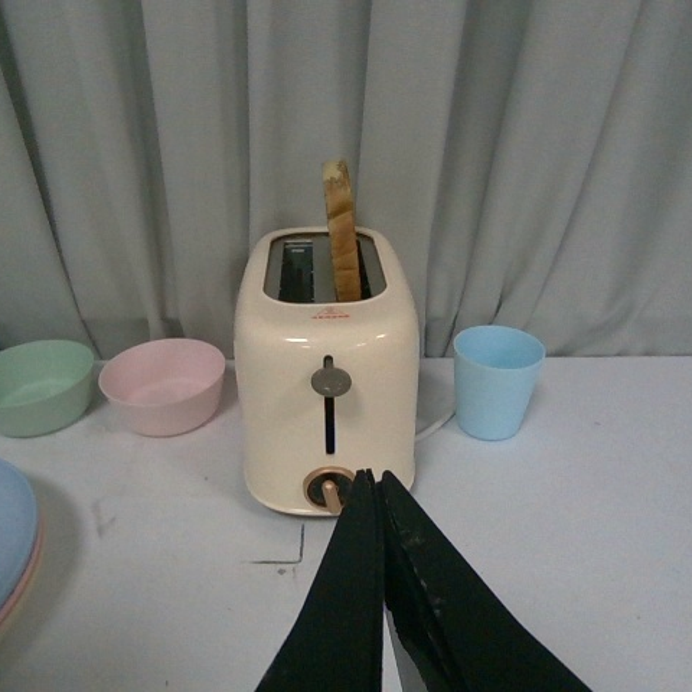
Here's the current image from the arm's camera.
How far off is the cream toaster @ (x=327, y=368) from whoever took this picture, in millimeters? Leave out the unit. 348
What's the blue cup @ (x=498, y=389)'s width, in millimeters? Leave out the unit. 63
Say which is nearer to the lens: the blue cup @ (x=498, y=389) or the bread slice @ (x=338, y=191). bread slice
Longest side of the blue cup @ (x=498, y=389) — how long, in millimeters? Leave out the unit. 101
